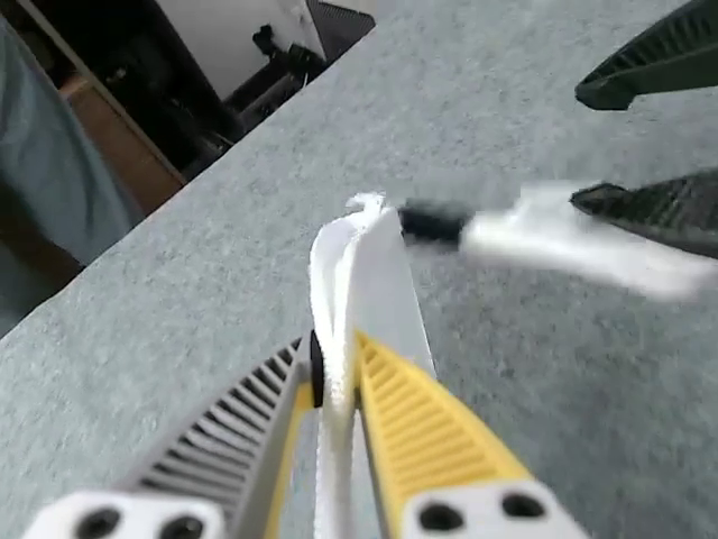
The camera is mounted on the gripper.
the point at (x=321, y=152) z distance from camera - 42 centimeters
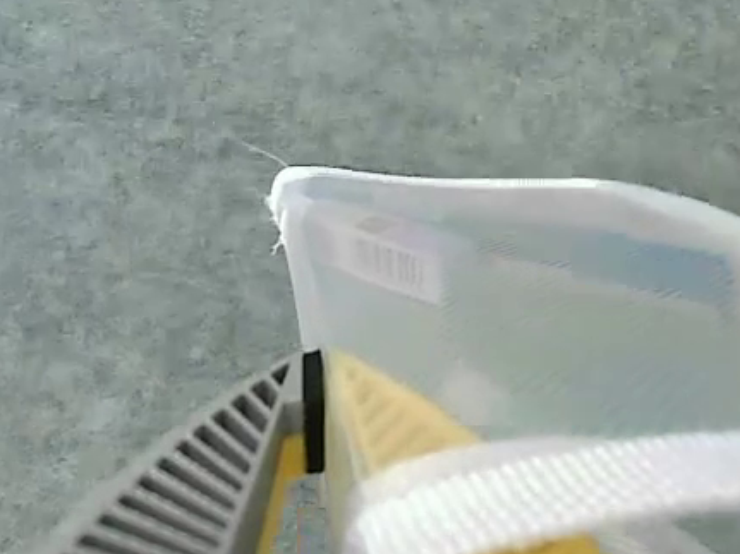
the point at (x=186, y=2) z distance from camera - 34 centimeters
